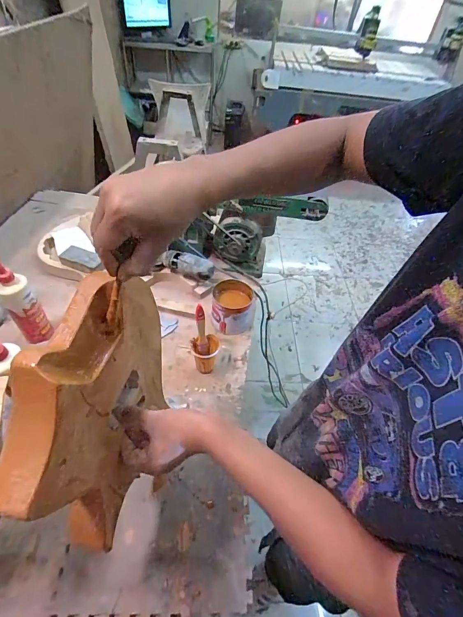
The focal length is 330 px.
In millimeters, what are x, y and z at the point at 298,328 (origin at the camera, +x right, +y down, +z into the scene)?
(369, 107, 1800)

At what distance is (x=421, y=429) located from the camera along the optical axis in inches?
11.13

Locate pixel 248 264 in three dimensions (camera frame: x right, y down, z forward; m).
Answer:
(0.052, -0.138, 1.025)

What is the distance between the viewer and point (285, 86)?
2460 mm

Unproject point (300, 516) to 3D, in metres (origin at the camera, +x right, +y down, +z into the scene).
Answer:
(0.074, 0.224, 0.351)

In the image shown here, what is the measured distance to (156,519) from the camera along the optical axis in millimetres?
577

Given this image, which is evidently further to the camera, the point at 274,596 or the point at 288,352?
the point at 288,352

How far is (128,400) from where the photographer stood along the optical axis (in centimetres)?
44.9

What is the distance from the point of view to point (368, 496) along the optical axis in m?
0.332

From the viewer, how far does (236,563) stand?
55.4 centimetres

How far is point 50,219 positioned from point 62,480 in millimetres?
1085

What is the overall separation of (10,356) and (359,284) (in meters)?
1.904

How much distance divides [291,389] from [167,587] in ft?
3.603

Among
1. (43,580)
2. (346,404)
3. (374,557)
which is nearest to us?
(374,557)

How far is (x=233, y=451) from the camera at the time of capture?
393 mm

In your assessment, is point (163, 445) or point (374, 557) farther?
point (163, 445)

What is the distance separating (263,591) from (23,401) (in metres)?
1.108

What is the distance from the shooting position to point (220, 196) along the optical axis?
344 mm

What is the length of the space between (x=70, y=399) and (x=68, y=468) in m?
0.066

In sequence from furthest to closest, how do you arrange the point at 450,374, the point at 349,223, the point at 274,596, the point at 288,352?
the point at 349,223 → the point at 288,352 → the point at 274,596 → the point at 450,374

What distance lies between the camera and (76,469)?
327 mm

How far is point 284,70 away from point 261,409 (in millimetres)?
2346

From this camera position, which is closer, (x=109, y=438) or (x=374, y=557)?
(x=374, y=557)
